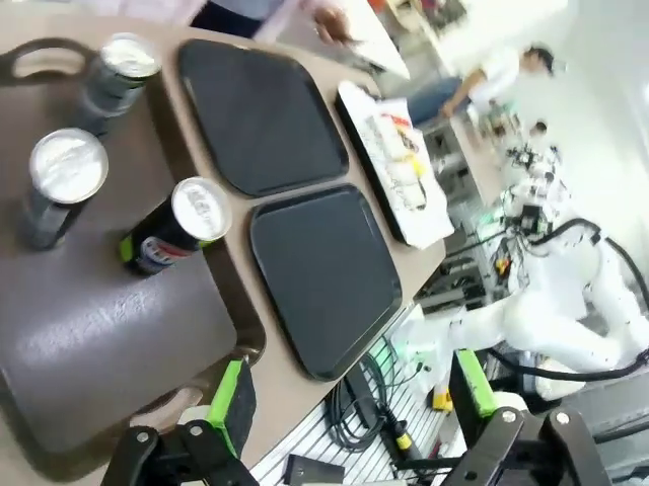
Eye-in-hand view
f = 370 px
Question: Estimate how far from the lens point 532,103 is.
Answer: 3.717m

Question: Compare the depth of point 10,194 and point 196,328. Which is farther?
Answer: point 196,328

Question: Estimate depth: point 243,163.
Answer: 0.481m

